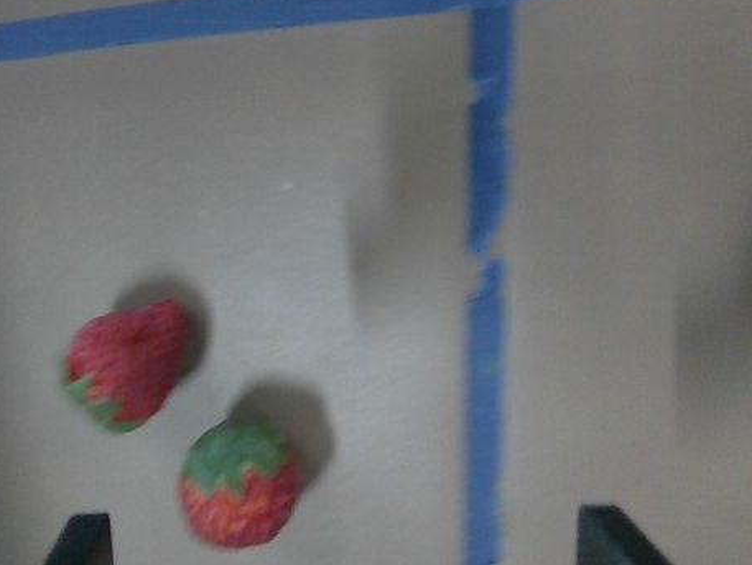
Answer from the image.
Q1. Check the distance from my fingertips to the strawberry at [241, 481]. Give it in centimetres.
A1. 4.7 centimetres.

